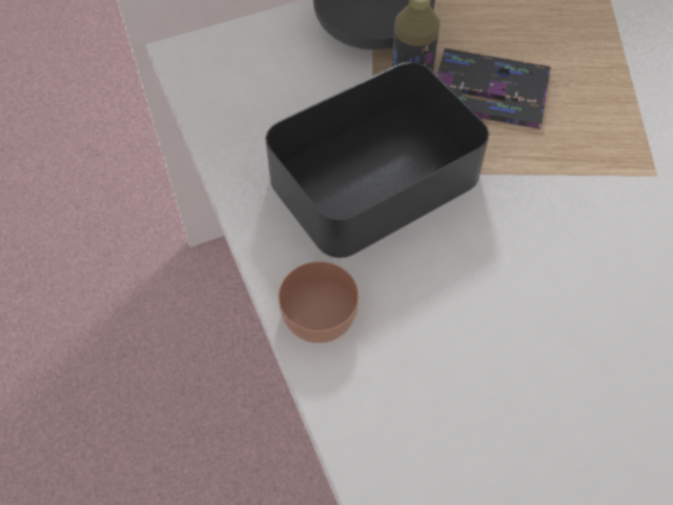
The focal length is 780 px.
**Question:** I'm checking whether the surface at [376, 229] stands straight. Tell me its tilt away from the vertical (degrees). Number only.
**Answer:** 0

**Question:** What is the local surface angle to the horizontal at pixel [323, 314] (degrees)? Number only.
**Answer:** 0

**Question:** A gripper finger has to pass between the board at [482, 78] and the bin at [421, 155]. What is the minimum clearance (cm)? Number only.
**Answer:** 1.0

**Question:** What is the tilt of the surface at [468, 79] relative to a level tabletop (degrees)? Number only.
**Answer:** 0

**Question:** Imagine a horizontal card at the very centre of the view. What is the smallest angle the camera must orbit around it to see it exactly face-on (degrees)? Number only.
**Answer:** 33

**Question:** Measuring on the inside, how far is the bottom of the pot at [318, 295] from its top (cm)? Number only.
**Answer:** 3.6

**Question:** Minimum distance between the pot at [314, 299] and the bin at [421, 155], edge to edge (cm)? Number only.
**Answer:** 3.4

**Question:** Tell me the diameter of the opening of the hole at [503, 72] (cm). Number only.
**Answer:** 2.1

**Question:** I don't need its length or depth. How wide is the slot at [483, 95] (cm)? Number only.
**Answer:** 1.7

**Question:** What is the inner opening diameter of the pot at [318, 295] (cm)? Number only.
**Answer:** 9.9

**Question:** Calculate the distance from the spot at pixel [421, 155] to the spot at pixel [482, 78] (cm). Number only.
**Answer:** 18.1

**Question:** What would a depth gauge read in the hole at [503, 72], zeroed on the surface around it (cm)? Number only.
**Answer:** 1.0

